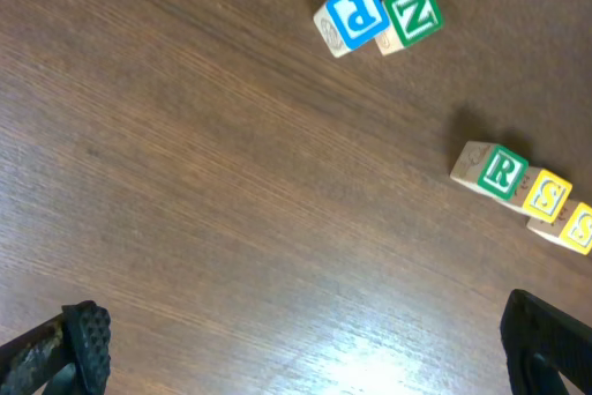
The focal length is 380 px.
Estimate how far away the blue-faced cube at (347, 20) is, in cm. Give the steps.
Real size ≈ 3.8 cm
Edge pixels: (323, 36), (379, 1)
Size in pixels = √((379 - 323)² + (36 - 1)²) = 66 px
Depth = focal length · real size / size in pixels = 380 · 3.8 / 66 = 21.9 cm
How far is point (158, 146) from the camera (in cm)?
23.6
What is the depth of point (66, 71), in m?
0.219
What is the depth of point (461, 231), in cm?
28.5
